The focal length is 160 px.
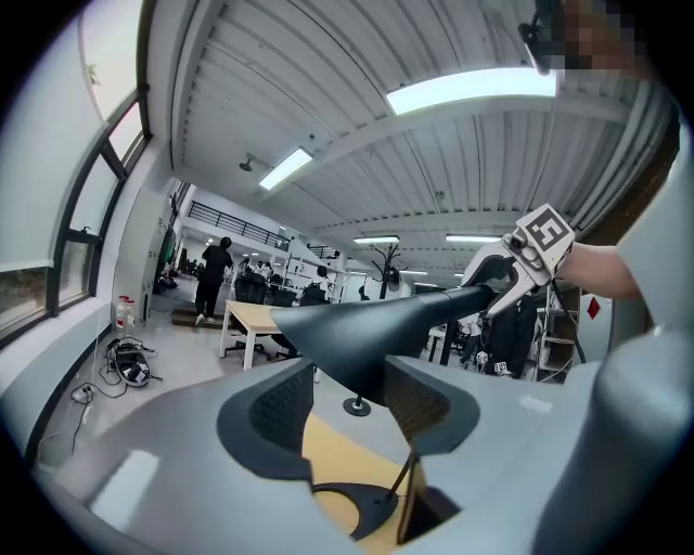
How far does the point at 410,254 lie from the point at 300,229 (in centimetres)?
341.3

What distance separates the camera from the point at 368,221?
3643 mm

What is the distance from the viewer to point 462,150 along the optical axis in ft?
4.397

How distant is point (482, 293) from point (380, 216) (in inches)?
135.40

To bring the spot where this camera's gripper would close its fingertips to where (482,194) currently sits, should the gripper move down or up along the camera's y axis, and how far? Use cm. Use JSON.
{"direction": "up", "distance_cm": 126.4}

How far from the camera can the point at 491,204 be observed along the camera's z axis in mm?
1969

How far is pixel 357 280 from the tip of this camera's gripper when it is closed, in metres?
5.160

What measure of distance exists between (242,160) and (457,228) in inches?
165.89

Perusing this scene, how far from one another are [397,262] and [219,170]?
211.49 inches

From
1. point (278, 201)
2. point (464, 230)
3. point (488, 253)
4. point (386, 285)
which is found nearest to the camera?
point (488, 253)

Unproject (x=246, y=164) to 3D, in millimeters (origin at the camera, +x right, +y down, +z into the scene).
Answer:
(-1344, -1514, 1760)

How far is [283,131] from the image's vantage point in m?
1.576

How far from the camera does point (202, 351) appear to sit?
163.0cm

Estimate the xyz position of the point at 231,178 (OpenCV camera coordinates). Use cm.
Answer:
(-231.1, -197.5, 261.8)

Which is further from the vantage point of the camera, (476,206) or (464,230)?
(464,230)

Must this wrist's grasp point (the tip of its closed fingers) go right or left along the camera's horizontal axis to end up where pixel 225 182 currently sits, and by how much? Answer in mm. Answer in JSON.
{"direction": "left", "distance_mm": 2625}

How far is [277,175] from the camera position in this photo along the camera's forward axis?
1.939 meters

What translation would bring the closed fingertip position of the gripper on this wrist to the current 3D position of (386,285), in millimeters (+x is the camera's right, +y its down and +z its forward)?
(389, 41, 1479)

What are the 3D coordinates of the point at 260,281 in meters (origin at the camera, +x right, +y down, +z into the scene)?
(-1.280, 0.079, 2.295)

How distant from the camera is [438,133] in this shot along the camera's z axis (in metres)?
1.262

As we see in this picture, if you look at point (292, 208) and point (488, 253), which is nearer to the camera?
point (488, 253)

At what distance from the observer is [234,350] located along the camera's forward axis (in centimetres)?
201.0

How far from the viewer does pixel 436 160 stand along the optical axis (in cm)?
162.5

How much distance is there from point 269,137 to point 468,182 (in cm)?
275.4

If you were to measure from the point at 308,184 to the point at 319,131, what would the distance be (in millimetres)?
1200

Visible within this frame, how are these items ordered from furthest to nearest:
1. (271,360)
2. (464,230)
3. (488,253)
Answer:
(464,230)
(271,360)
(488,253)

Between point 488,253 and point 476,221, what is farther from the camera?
point 476,221
